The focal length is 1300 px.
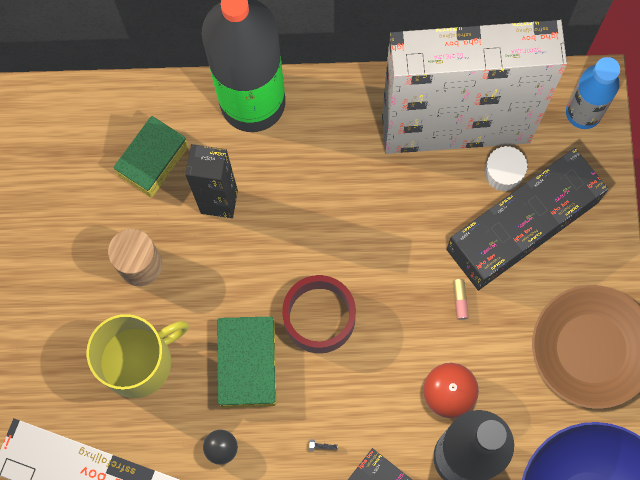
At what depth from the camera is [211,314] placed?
165.6cm

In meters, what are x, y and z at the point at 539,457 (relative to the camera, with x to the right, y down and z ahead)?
(0.266, 0.264, 1.571)

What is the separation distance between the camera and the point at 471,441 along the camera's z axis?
1.367 meters

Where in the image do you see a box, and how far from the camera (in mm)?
(470, 85), 1475 mm

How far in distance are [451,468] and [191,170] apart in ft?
1.490

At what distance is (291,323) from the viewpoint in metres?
1.652

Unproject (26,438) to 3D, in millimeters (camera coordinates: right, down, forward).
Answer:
(-301, 204, 1331)

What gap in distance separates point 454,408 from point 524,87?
0.394 metres

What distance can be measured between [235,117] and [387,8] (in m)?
0.321

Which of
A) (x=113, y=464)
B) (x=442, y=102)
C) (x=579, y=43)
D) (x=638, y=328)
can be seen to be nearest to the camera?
(x=113, y=464)

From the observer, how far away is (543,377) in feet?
5.276

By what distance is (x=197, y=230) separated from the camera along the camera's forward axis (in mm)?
1683

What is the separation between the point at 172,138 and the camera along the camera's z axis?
1.674 meters

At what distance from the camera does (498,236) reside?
5.264 feet

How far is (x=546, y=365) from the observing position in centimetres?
161.9

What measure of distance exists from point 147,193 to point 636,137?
1.287 metres

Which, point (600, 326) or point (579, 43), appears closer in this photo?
point (600, 326)

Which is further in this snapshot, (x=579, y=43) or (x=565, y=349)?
(x=579, y=43)

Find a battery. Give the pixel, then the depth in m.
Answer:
[460,299], 1.642 m
